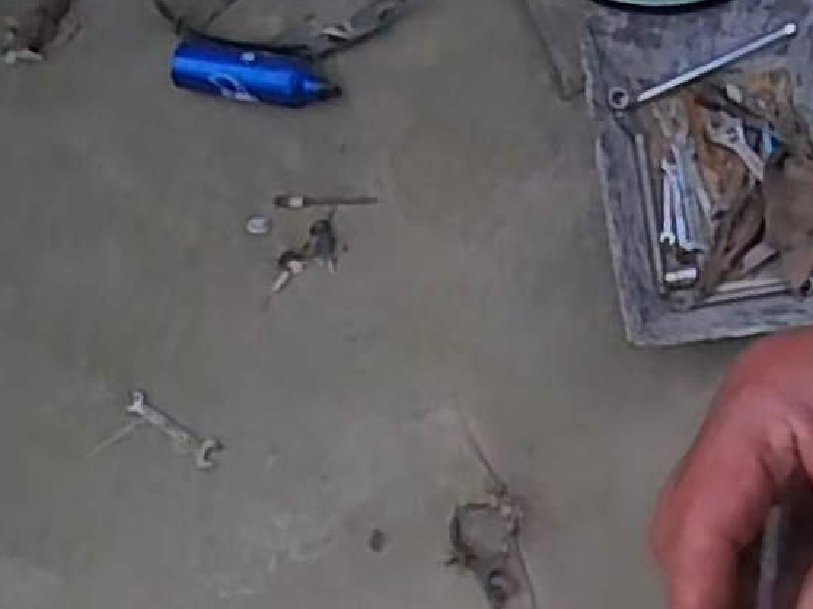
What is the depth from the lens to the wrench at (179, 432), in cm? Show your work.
Edges: (127, 402), (218, 461)
Real span across the view: about 13.2 cm
Span in pixels = sqrt((218 - 127)^2 + (461 - 402)^2) = 108 px
Focal length: about 1110 px
Depth = focal length * real span / span in pixels = 1110 * 13.2 / 108 = 135.7 cm
